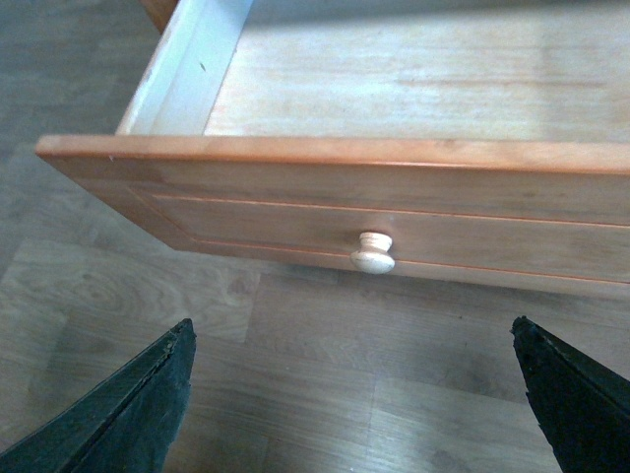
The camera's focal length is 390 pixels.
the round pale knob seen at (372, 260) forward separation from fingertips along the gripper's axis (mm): 103
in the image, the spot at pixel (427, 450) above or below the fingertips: below
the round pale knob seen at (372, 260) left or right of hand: right
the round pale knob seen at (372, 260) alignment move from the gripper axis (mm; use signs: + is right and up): [22, -45]
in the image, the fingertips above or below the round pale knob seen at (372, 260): below
